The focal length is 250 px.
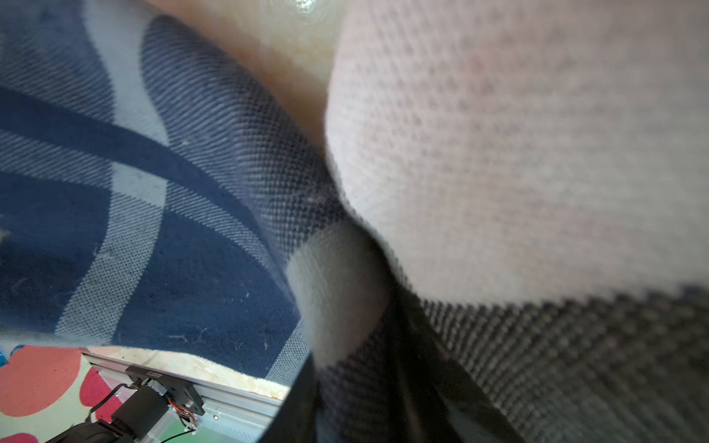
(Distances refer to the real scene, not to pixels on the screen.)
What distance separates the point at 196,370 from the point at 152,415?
0.473 feet

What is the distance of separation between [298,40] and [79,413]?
2.932ft

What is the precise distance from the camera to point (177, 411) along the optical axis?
0.447 m

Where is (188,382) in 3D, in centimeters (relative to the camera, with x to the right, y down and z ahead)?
(-27.3, 25.4, 40.8)

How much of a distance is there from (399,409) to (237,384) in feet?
1.212

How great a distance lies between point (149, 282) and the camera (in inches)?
6.17

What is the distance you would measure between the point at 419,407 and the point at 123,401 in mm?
628

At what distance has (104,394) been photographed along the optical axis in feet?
1.856

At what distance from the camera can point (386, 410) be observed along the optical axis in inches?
2.48

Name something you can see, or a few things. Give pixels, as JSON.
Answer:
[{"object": "folded blue plaid scarf", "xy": [134, 210]}]

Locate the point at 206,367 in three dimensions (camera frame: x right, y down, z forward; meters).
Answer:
(-0.210, 0.200, 0.353)

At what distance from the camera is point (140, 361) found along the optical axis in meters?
0.446

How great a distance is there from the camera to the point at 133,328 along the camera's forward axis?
169 millimetres

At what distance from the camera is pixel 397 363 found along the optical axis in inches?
2.55

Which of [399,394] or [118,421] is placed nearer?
[399,394]

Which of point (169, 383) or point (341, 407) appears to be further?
point (169, 383)

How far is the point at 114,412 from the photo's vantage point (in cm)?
39.4
